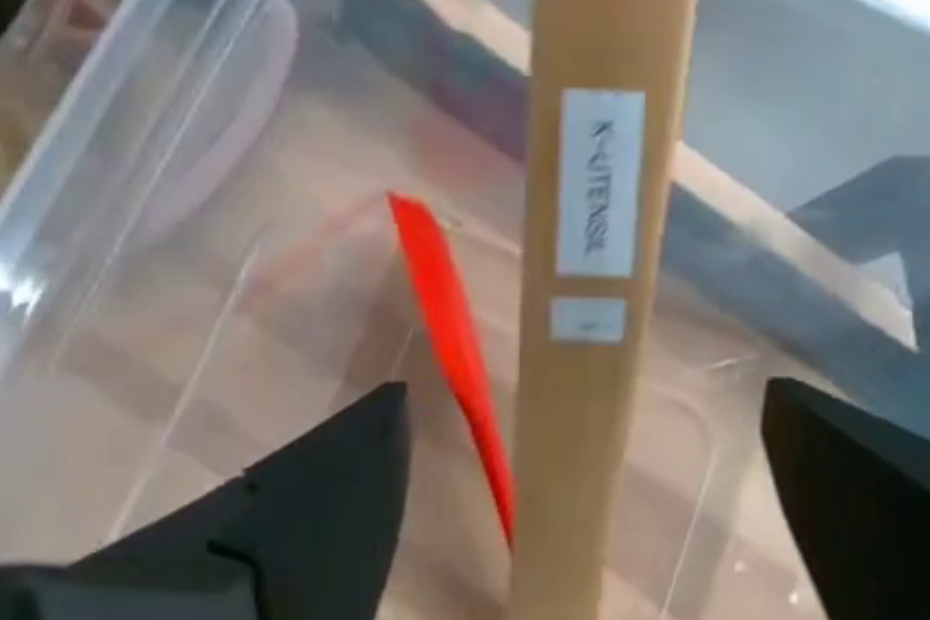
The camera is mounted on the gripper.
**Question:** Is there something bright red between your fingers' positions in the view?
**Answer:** Yes, a thin bright red object is visible there.

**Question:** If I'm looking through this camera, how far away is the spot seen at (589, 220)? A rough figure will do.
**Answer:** approx. 100 mm

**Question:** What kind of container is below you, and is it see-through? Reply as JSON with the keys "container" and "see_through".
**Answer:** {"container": "plastic bin", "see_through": true}

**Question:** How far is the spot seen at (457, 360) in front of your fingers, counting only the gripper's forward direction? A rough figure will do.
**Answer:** approx. 95 mm

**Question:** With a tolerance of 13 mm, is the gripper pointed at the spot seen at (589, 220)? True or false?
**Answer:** false

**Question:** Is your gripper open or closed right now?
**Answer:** Your gripper is open, with its two dark fingers apart.

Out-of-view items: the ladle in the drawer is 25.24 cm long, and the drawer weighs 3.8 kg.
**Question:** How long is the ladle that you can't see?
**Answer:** 25.24 cm

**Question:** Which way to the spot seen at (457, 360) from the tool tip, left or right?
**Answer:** left

